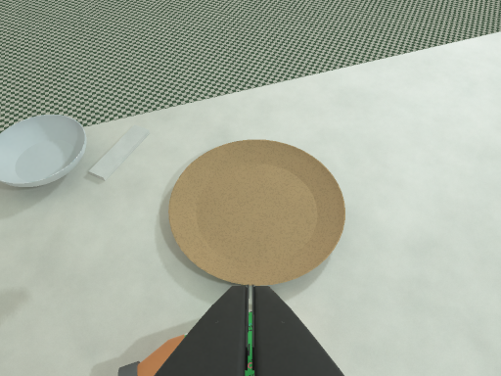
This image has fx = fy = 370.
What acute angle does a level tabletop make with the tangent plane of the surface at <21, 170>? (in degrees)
Approx. 1°.

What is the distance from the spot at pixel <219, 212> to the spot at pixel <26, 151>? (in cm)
Approx. 24.1 centimetres.

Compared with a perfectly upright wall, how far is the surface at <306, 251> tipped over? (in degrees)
Approx. 66°.

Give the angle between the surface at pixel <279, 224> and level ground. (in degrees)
Approx. 0°.

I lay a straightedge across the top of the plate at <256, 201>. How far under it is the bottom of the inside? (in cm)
Approx. 1.3 centimetres.

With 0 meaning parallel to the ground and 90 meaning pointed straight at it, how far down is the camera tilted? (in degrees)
Approx. 53°.

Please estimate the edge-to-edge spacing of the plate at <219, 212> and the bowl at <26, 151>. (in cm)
Approx. 10.8 centimetres.

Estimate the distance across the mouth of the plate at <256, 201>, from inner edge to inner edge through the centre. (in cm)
Approx. 17.5 centimetres.

